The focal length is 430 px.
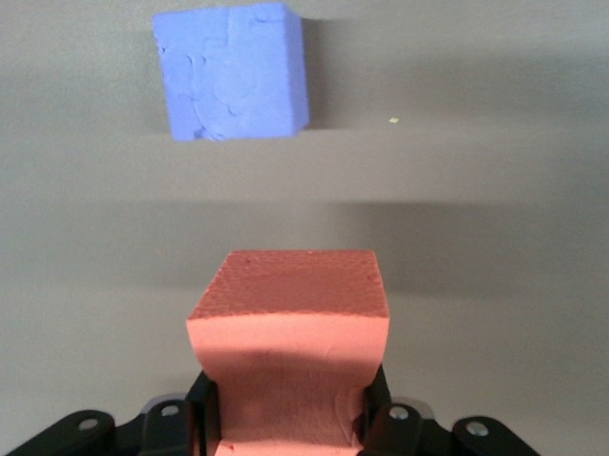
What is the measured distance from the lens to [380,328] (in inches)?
5.16

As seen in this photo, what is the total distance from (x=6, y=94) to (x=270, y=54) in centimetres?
19.6

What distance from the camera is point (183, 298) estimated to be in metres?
0.32

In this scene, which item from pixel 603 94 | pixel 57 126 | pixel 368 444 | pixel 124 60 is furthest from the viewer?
pixel 57 126

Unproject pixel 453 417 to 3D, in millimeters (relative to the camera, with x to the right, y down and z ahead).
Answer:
(115, 147, 328)

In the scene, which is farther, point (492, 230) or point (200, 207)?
point (200, 207)

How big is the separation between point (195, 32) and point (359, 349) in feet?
0.51

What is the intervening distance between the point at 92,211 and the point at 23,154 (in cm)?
5.7

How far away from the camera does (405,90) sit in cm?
24.9

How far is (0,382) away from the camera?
376 millimetres

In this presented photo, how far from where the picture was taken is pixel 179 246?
0.31 metres

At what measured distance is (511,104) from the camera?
24.3 centimetres

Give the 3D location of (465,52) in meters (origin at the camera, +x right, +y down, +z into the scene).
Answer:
(0.090, -0.098, 0.237)

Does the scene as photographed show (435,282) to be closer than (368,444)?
No

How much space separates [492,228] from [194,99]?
0.19 metres

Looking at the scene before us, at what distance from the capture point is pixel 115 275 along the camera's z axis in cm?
32.2

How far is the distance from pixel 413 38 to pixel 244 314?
18.8 centimetres

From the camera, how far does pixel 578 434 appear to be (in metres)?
0.32

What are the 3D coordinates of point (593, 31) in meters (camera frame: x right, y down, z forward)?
(0.156, -0.106, 0.225)

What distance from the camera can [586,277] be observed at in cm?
27.4

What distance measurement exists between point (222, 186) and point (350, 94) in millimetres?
101

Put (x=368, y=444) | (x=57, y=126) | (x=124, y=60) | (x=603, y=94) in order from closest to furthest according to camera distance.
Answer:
(x=368, y=444) < (x=603, y=94) < (x=124, y=60) < (x=57, y=126)

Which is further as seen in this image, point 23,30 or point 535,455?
point 23,30
